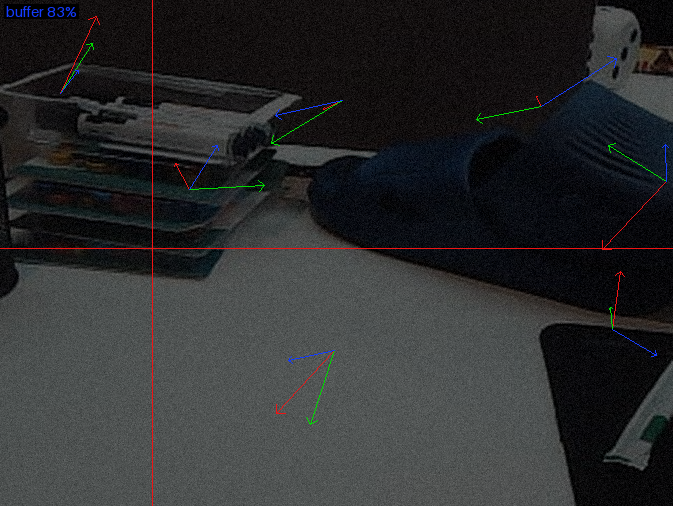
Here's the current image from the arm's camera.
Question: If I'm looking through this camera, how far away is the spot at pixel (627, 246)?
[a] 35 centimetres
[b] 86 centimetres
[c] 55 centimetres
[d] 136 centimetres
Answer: c

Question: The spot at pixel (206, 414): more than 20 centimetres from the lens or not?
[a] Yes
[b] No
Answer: a

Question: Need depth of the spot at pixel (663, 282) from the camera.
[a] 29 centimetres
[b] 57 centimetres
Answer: b

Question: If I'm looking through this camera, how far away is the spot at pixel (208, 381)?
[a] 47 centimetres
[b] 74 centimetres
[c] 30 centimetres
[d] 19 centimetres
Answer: a

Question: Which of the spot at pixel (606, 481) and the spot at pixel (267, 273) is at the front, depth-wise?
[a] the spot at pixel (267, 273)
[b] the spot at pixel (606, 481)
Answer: b

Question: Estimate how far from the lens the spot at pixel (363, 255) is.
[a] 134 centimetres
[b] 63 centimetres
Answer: b

